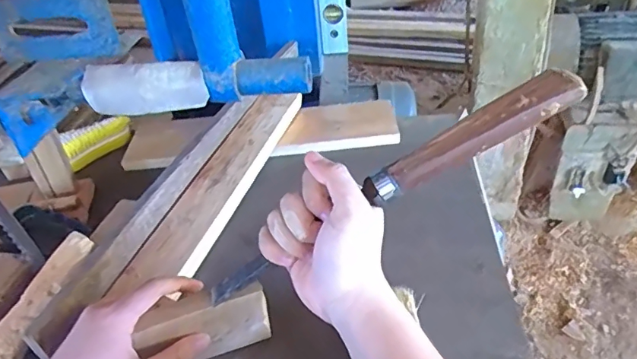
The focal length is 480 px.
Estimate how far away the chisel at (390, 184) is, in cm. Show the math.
Endpoints: (219, 282), (582, 79)
True span ~ 31.9 cm
Span in the image = sqrt((582 - 219)**2 + (282 - 79)**2) = 416 px
Depth = focal length * true span / span in the image = 480 * 31.9 / 416 = 36.8 cm
